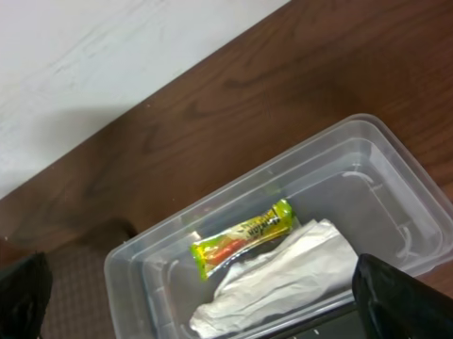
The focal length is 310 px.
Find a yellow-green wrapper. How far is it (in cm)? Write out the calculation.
Position in the image: (221, 248)
Edges: (196, 263), (291, 209)
Span in pixels = √((291 - 196)² + (263 - 209)²) = 109 px
Actual span ≈ 13.1 cm
Distance from the camera = focal length × actual span / span in pixels = 310 × 13.1 / 109 = 37.3 cm
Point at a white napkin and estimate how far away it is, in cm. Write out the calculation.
Position in the image: (271, 283)
Edges: (193, 316), (348, 244)
Span in pixels = √((348 - 193)² + (316 - 244)²) = 171 px
Actual span ≈ 19.3 cm
Distance from the camera = focal length × actual span / span in pixels = 310 × 19.3 / 171 = 35.0 cm
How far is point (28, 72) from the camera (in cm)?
42.8
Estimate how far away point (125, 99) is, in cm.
52.9
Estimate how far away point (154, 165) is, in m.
0.49
